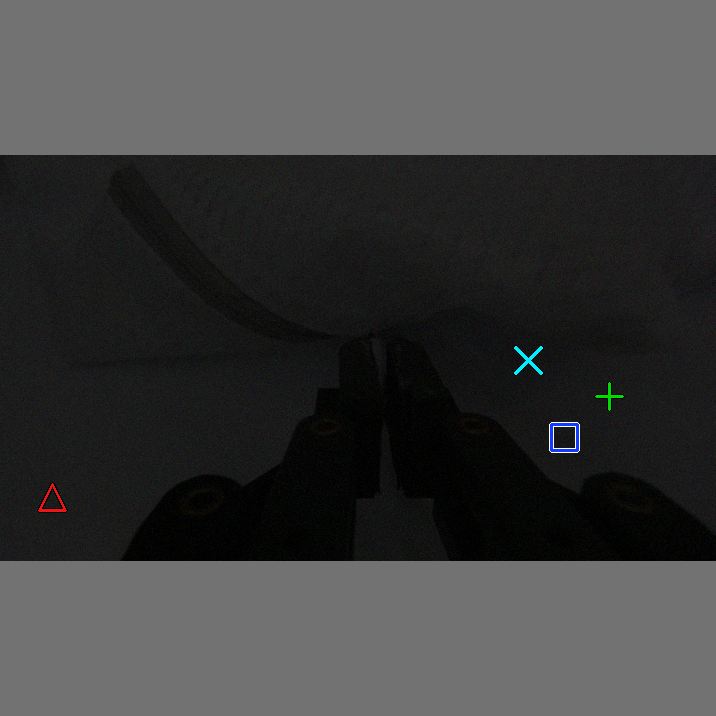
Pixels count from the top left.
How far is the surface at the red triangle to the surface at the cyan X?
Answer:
Best guess: 0.168 m.
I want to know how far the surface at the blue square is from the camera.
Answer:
The camera is 0.108 m from the surface at the blue square.
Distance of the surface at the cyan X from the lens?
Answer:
Maybe 0.120 m.
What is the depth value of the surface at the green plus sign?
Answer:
It's roughly 0.111 m from the lens.
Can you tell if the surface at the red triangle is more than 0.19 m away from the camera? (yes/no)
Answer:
No
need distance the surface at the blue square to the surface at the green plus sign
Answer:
Around 0.020 m.
